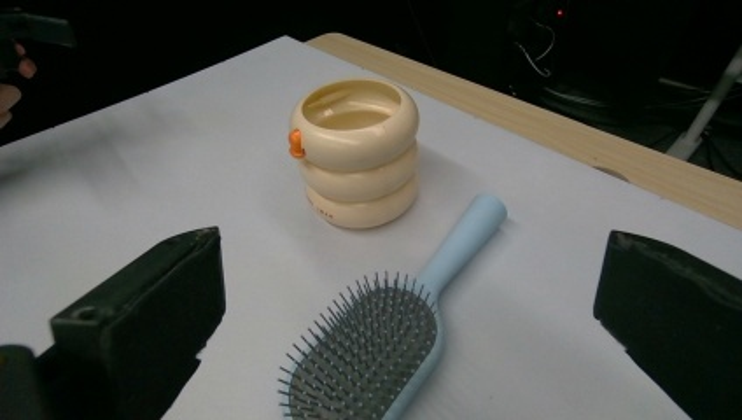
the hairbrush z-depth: 9 inches
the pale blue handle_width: 1 inch
